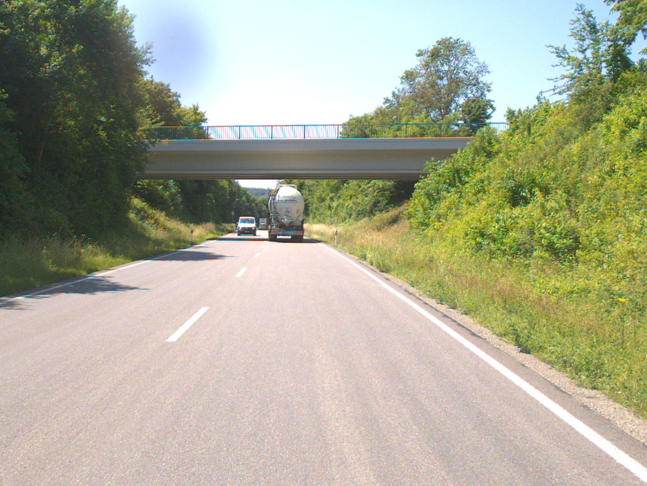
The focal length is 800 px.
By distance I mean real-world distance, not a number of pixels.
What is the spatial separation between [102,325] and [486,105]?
70910 mm

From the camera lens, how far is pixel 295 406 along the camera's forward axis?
22.0 ft

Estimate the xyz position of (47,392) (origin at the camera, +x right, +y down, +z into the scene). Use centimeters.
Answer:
(-246, 127, 715)

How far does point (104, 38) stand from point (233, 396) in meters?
28.4

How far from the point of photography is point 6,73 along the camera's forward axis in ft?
104

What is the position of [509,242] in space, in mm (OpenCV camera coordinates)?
(6274, -38, 26990)

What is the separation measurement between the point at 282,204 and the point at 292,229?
1.88 meters

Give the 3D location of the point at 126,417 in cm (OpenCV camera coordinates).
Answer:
(-153, 129, 623)

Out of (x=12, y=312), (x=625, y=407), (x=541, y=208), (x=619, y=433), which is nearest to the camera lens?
(x=619, y=433)

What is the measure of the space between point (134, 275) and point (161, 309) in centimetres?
836

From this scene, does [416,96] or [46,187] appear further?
[416,96]

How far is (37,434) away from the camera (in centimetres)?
578

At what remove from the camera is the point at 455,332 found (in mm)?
11095

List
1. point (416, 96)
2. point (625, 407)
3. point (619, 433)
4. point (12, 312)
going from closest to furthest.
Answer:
point (619, 433), point (625, 407), point (12, 312), point (416, 96)

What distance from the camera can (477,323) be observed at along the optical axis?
12.8 metres

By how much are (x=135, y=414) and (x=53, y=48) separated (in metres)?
30.2

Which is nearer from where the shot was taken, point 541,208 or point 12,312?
point 12,312

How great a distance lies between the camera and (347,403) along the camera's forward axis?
684 centimetres

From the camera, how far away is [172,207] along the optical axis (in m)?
77.6

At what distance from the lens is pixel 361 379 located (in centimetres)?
794

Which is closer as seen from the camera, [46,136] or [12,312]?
[12,312]

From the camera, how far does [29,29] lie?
1332 inches

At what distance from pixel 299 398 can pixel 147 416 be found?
4.32ft
